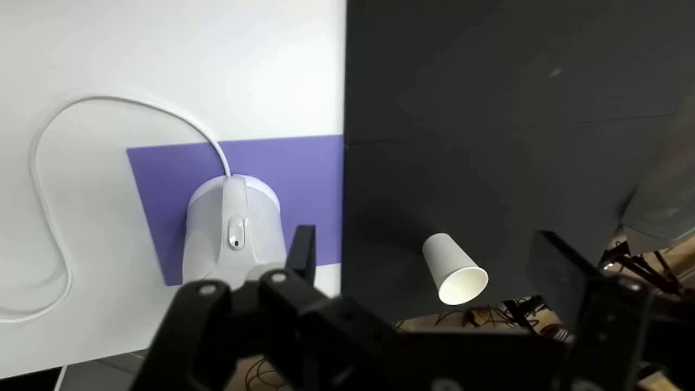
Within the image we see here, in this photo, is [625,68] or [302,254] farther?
[625,68]

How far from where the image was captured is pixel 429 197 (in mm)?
696

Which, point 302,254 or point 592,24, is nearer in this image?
point 302,254

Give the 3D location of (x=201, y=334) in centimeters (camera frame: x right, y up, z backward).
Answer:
(-3.4, -3.1, -9.0)

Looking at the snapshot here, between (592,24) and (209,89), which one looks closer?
(209,89)

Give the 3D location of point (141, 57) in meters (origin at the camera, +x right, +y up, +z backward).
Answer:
(-0.243, 0.163, -0.464)

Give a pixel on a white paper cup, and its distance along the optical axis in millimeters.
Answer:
(449, 260), 673 millimeters

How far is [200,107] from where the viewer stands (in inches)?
20.21

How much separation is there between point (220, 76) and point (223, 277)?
0.248 meters

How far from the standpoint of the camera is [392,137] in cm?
60.9

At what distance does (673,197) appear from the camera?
0.868 metres

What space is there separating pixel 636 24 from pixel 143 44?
27.29 inches

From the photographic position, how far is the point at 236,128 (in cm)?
54.1

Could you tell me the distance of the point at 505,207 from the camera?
0.759 m

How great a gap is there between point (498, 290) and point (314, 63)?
2.197 ft

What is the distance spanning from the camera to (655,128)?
0.742 m

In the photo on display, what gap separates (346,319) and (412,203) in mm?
615

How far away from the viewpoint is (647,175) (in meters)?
0.812
